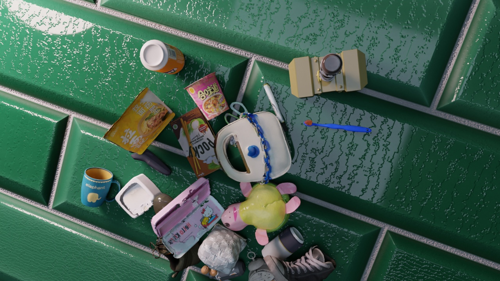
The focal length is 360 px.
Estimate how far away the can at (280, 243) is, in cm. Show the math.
Opposite edges: (263, 257), (297, 229)
True size parallel to the image plane ≈ 12.4 cm
Size in the image = sqrt((297 - 263)^2 + (257 - 229)^2) = 44 px
Depth = focal length * true size / size in the image = 360 * 12.4 / 44 = 101.5 cm
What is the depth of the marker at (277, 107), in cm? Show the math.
Opposite edges: (265, 83), (286, 131)
True size parallel to the image plane ≈ 14.7 cm
Size in the image = sqrt((286 - 265)^2 + (131 - 83)^2) = 52 px
Depth = focal length * true size / size in the image = 360 * 14.7 / 52 = 101.8 cm
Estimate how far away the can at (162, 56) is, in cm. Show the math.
Opposite edges: (139, 56), (184, 56)
True size parallel to the image plane ≈ 12.3 cm
Size in the image = 184 - 139 = 45 px
Depth = focal length * true size / size in the image = 360 * 12.3 / 45 = 98.4 cm
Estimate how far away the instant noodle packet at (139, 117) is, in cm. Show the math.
Opposite edges: (161, 100), (120, 147)
True size parallel to the image plane ≈ 16.5 cm
Size in the image = sqrt((161 - 120)^2 + (147 - 100)^2) = 62 px
Depth = focal length * true size / size in the image = 360 * 16.5 / 62 = 95.8 cm
